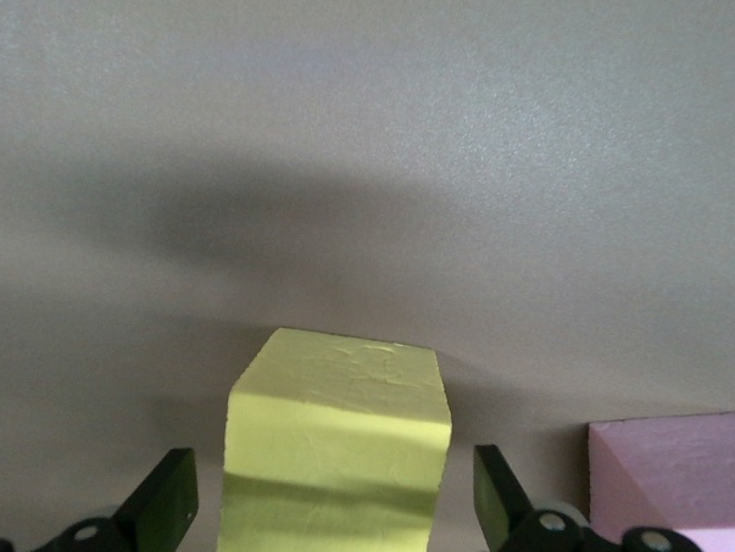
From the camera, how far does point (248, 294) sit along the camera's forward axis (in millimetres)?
179

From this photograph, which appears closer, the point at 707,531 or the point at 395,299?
the point at 707,531

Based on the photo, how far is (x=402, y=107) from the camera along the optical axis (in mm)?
163

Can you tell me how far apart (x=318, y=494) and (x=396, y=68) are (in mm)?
136

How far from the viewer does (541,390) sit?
18.2 centimetres

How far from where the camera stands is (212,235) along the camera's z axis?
0.17 m

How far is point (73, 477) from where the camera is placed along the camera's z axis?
0.651 feet

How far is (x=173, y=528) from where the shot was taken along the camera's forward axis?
0.424ft

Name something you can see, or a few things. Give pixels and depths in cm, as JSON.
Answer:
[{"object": "pink cube", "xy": [675, 486], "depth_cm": 14.4}]

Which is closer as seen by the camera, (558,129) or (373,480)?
(373,480)

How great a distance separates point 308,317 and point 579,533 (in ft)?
0.37

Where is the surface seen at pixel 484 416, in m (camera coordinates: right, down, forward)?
(0.046, 0.055, 0.185)

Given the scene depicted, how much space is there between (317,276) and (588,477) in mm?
135

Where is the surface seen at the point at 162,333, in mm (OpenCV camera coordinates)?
(-80, 22, 184)

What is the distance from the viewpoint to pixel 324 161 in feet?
0.55

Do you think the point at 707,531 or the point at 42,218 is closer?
the point at 707,531

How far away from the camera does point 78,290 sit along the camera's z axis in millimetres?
182

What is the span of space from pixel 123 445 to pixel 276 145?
139mm
